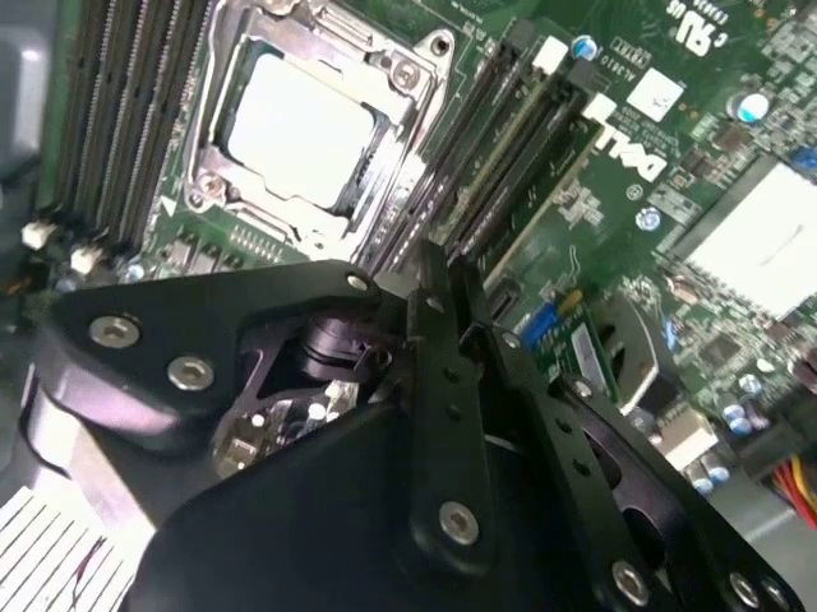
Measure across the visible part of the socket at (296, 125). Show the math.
True span ≈ 8.0 cm
Edges: (195, 102), (415, 153)
Apparent span = √((415 - 195)² + (153 - 102)²) = 226 px
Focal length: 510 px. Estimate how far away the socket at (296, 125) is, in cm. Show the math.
Depth = focal length · true span / apparent span = 510 · 8.0 / 226 = 18.1 cm
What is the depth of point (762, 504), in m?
0.212
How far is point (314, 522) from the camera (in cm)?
6.2
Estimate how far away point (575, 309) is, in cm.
18.6
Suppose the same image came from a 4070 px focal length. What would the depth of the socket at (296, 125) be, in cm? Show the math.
Depth = focal length · true span / apparent span = 4070 · 8.0 / 226 = 144.1 cm
